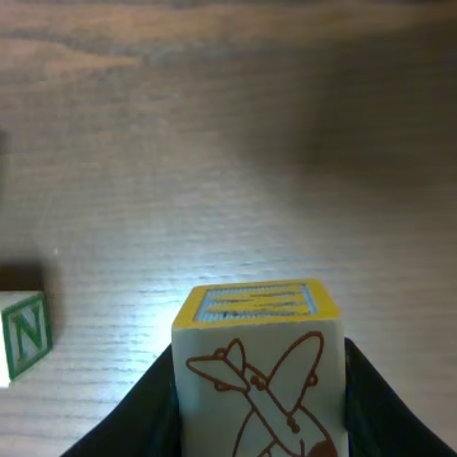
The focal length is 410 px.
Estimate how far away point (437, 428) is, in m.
0.18
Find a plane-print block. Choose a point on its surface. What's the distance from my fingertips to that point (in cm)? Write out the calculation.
Where the fingertips would meet: pixel (255, 378), depth ≈ 9.5 cm
Plane-print block: pixel (258, 338), depth ≈ 7.6 cm
Ahead = object depth - fingertip depth = 7.6 - 9.5 = -1.9 cm
Right of the fingertips ≈ 0.1 cm
Down from the fingertips ≈ -1.4 cm
Straight-line distance = √(ahead² + right² + down²) = √((-1.9)² + 0.1² + (-1.4)²) = 2.4 cm
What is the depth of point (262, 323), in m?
0.08
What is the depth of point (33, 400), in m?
0.19
